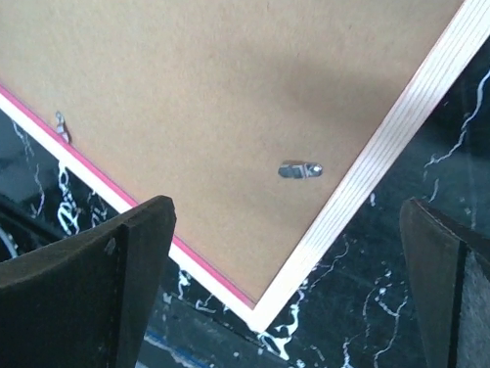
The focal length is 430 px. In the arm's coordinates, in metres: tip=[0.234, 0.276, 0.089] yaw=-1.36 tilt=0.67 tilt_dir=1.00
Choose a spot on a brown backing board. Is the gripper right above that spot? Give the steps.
Brown backing board: pixel (221, 39)
Where the gripper would land: (355, 144)
Offset right in the picture ≈ -0.074 m
Offset up in the picture ≈ 0.043 m
Picture right, in the arm's axes = (cos(yaw), sin(yaw)) = (cos(-1.36), sin(-1.36)) = (0.209, -0.978)
Picture up, in the arm's axes = (-sin(yaw), cos(yaw)) = (0.978, 0.209)
Move = offset right · picture right + offset up · picture up = -0.074 · (0.209, -0.978) + 0.043 · (0.978, 0.209) = (0.027, 0.081) m
Goal = tip + move = (0.234, 0.276) + (0.027, 0.081) = (0.261, 0.357) m
Length of the move = √(0.027² + 0.081²) = 0.085 m
Lined up (within 0.02 m)? 0.085 ≥ 0.02, so no
